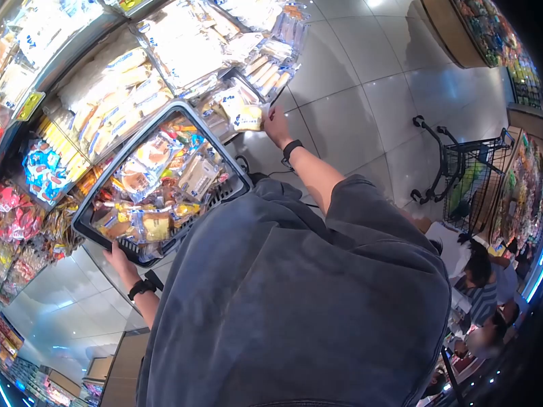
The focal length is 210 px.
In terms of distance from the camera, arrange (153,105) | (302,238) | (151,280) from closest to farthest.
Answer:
(302,238) → (153,105) → (151,280)

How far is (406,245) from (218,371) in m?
0.222

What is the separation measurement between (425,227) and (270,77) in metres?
1.377

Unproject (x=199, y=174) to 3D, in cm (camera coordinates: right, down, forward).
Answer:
(-19.3, -7.9, 54.1)

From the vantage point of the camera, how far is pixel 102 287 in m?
1.366

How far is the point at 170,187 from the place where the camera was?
54.2 cm

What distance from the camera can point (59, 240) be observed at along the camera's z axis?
0.549 m

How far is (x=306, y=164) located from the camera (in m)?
0.473

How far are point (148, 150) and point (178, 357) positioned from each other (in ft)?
1.522

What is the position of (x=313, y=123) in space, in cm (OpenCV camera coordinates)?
(30.4, -55.2, 136.7)

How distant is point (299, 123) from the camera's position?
138.6 cm

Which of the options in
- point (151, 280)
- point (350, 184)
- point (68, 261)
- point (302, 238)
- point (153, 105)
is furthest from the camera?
point (68, 261)

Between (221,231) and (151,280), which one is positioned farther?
(151,280)

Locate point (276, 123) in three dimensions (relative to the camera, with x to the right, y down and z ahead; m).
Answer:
(0.019, -0.230, 0.576)

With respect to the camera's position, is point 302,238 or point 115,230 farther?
point 115,230

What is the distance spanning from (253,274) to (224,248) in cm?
9.2

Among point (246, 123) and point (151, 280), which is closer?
point (151, 280)

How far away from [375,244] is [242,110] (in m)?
0.609

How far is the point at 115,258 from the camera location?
44.3cm

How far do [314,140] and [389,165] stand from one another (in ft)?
2.778

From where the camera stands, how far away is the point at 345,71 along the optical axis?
130.2cm

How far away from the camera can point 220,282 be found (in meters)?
0.268

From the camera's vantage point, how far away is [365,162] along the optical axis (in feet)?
4.926
